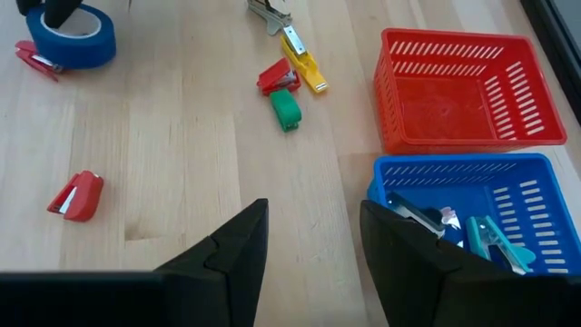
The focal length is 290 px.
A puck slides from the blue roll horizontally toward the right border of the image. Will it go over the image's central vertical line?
yes
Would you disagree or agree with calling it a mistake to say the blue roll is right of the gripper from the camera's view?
agree
